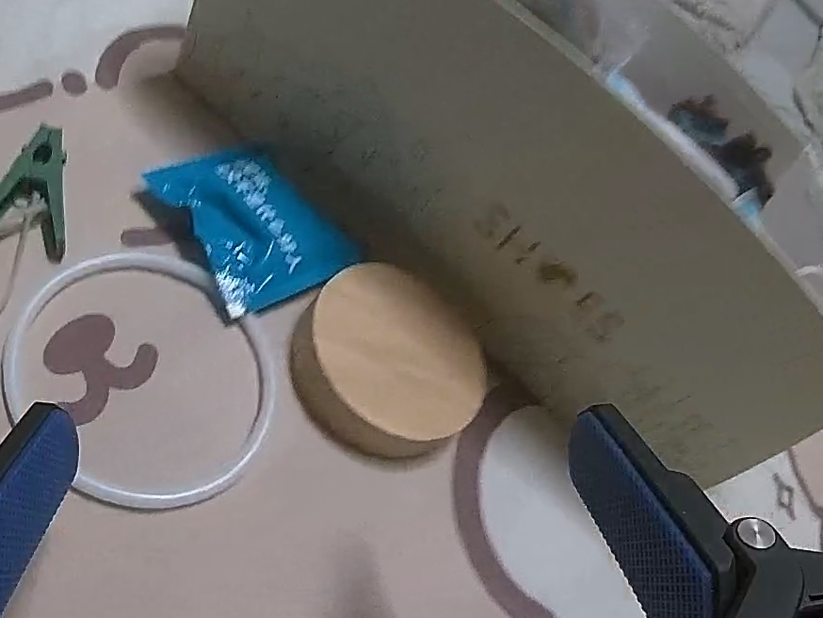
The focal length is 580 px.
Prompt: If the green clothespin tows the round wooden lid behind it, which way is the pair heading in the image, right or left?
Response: left

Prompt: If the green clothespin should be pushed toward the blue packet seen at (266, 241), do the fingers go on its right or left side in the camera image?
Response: left

